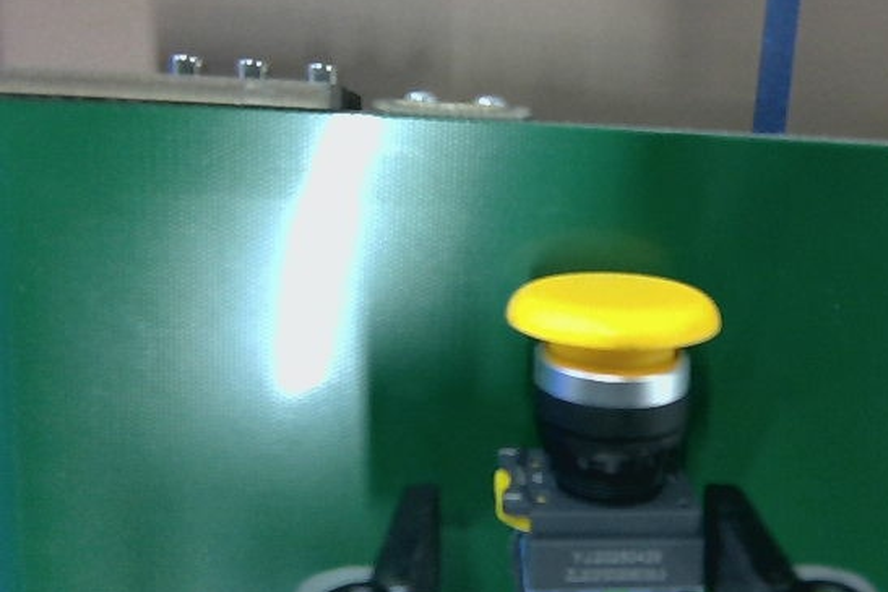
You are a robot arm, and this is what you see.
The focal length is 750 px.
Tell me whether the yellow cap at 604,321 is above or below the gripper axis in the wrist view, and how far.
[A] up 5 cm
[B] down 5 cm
A
